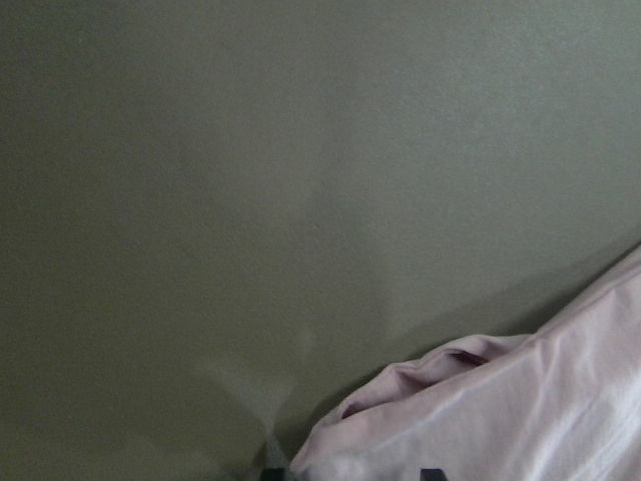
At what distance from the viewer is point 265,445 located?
0.162 meters

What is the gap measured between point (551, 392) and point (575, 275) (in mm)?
49

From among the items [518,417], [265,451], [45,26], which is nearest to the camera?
[45,26]

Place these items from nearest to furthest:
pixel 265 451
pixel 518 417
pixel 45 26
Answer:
pixel 45 26 < pixel 265 451 < pixel 518 417

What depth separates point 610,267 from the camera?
7.89 inches

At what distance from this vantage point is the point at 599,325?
0.640 feet

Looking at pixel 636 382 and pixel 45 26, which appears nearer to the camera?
pixel 45 26

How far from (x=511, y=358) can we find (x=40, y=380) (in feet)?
0.541

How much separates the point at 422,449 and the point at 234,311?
8.6cm

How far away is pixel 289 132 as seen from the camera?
157 mm

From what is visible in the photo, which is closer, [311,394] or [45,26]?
[45,26]

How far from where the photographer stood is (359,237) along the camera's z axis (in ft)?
0.543

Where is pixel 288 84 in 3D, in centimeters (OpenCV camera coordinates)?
(-1.1, -5.3, 15.6)

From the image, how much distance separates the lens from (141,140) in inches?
5.69

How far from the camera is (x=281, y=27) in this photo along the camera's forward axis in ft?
0.509

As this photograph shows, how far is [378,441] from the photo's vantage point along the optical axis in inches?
6.50

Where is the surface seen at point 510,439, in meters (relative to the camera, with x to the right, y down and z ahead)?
(0.074, 0.077, 0.183)

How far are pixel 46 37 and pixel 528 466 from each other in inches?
8.94

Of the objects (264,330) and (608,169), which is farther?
(608,169)

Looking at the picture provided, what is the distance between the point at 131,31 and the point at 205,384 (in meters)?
0.114

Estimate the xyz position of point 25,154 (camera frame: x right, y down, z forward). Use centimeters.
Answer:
(-8.6, -2.6, 13.6)

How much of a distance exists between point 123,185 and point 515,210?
14.3 centimetres

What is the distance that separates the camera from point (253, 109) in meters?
0.153
